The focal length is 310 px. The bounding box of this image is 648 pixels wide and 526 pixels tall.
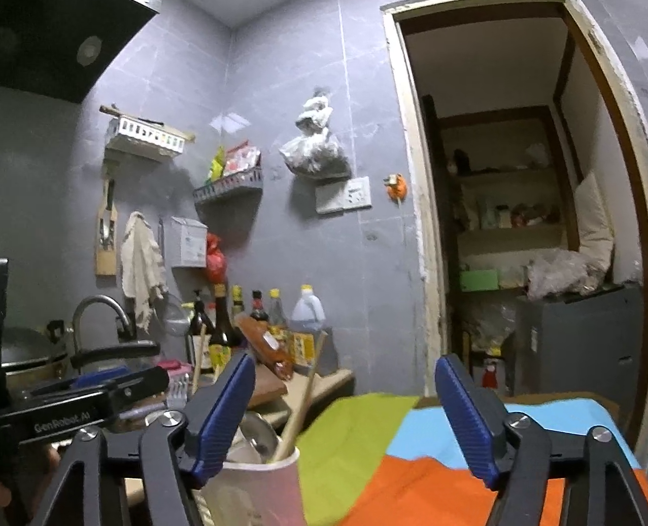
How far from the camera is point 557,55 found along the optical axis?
109.4 centimetres

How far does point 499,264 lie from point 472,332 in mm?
486

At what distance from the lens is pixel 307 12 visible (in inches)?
39.98

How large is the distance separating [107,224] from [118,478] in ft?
2.994

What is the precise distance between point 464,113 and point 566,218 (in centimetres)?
99.7

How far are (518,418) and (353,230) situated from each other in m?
0.823

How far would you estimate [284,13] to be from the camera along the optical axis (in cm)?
107.9

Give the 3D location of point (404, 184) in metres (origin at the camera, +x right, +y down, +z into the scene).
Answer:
(0.214, -0.212, 0.804)

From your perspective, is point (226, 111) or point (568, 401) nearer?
point (568, 401)

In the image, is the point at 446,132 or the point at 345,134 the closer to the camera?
the point at 345,134

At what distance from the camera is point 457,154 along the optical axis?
192.3 cm

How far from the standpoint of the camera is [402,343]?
0.804 m

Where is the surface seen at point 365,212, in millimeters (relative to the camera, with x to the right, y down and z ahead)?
(115, -142, 867)

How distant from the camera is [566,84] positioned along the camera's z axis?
3.796ft

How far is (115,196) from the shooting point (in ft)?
2.566

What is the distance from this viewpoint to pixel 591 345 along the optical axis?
79.5cm

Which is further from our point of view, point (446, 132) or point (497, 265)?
point (446, 132)

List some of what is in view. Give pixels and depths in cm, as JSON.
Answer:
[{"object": "caddy", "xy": [256, 509], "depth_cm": 18.4}]
